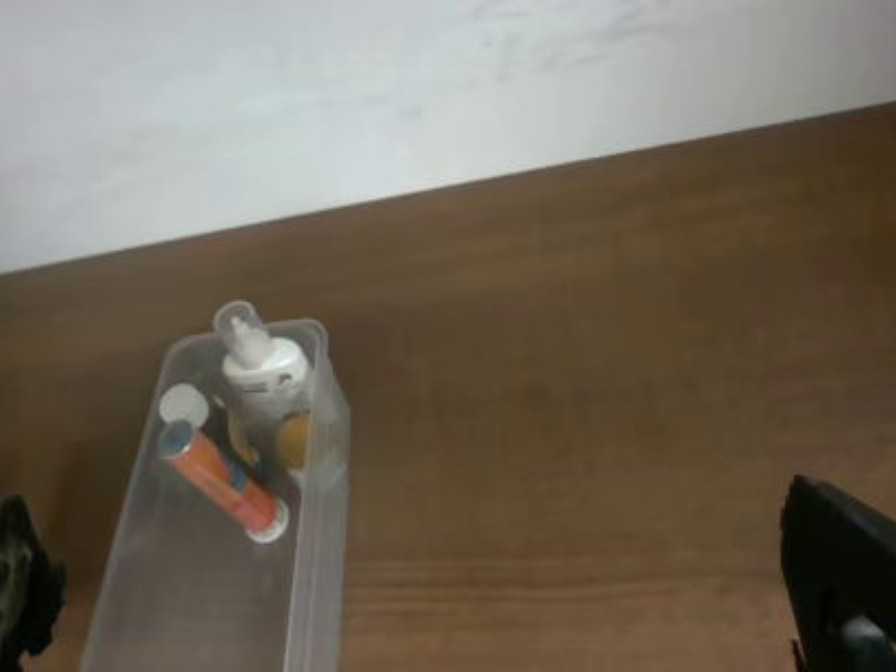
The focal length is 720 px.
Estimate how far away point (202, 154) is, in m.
0.724
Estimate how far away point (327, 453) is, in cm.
52.2
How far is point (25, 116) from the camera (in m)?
0.694
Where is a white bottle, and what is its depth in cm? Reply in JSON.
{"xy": [265, 362], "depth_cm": 52.6}
